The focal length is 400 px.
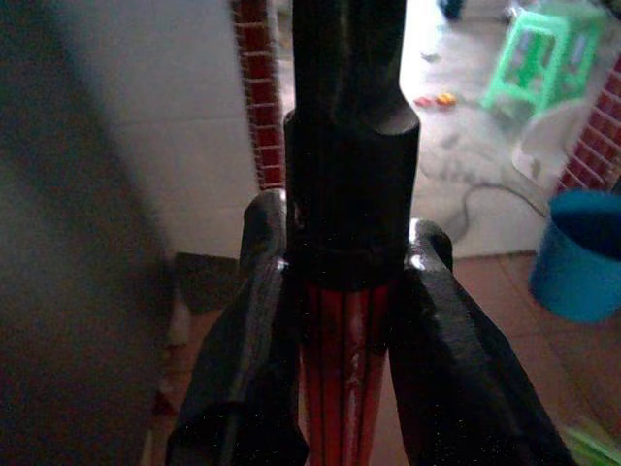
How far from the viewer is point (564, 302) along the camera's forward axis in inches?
37.90

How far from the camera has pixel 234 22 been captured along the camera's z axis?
2.288ft

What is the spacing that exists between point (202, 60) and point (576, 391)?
1.043 m

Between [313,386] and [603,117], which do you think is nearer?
[313,386]

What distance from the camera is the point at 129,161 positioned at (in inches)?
34.83

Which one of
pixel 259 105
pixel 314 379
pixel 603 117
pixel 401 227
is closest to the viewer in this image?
pixel 401 227

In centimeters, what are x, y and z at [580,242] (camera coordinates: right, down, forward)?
(70.8, 2.8, 104.4)

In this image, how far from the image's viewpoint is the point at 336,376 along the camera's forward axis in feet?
0.296

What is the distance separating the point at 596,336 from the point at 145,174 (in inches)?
44.86

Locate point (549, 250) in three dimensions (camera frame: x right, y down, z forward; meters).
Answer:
(0.563, 0.046, 0.939)

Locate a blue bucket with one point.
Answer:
(582, 254)

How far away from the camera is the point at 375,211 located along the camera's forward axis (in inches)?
2.58

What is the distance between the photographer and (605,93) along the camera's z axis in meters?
1.047

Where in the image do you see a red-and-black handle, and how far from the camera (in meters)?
[342, 369], 0.088 meters

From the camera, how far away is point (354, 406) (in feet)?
0.320

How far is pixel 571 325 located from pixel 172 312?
99.4cm

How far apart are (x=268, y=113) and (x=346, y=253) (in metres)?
0.788

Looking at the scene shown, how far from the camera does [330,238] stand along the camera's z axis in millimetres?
69

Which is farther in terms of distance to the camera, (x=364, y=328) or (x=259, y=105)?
(x=259, y=105)
